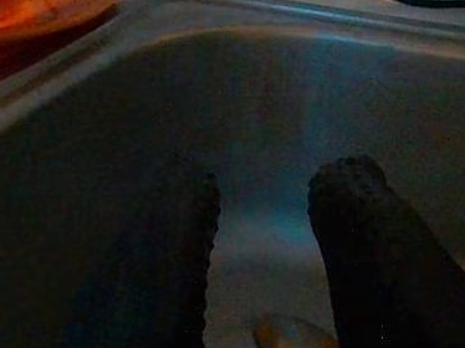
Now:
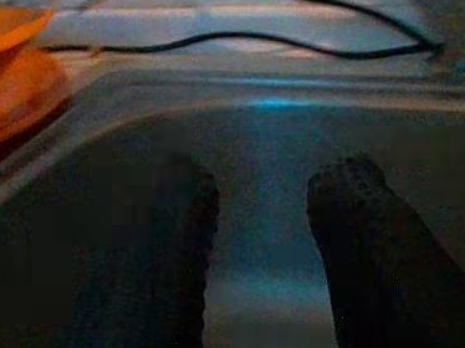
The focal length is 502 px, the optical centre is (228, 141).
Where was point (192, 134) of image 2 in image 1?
[242, 60]
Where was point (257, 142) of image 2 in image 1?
[311, 77]
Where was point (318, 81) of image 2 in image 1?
[384, 21]
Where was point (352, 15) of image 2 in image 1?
out of view
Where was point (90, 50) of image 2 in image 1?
out of view
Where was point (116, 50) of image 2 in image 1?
out of view
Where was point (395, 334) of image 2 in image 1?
on the gripper
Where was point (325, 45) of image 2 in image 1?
out of view
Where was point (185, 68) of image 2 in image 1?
out of view
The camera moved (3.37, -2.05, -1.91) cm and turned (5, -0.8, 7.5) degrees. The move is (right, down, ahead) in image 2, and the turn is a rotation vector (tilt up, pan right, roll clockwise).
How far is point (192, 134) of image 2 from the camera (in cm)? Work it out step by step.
In image 1: (242, 60)
Lens distortion: small
Without the rotation = (242, 60) rotated by (-5, 0.8, -7.5) degrees = (241, 103)
Shift in x = 241 - 192 = 49 px
Pixels from centre = 241 - 228 = 13 px
Depth = (focal length × move right - pixels from centre × move ahead) / shift = (502 × 3.37 - 13 × (-1.91)) / 49 = (1691.74 - (-24.83)) / 49 = 1716.57 / 49 = 35.0 cm
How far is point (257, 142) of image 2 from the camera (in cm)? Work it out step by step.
In image 1: (311, 77)
Lens distortion: small
Without the rotation = (311, 77) rotated by (-5, 0.8, -7.5) degrees = (311, 110)
Shift in x = 311 - 257 = 54 px
Pixels from centre = 311 - 228 = 83 px
Depth = (focal length × move right - pixels from centre × move ahead) / shift = (502 × 3.37 - 83 × (-1.91)) / 54 = (1691.74 - (-158.53)) / 54 = 1850.27 / 54 = 34.3 cm
